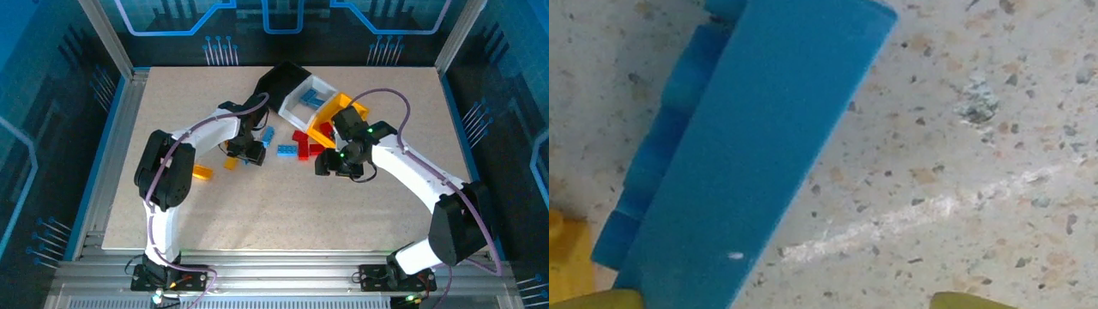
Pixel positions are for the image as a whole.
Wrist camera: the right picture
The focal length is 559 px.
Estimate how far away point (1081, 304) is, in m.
0.13
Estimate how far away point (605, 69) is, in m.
0.11
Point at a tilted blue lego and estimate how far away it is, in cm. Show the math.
Position in the image: (748, 137)
Edges: (660, 100), (802, 181)
Apparent size = √((802 - 660)² + (181 - 100)²) = 163 px
Real size ≈ 2.6 cm
Depth = focal length · real size / apparent size = 559 · 2.6 / 163 = 8.9 cm
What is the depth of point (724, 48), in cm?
8.7
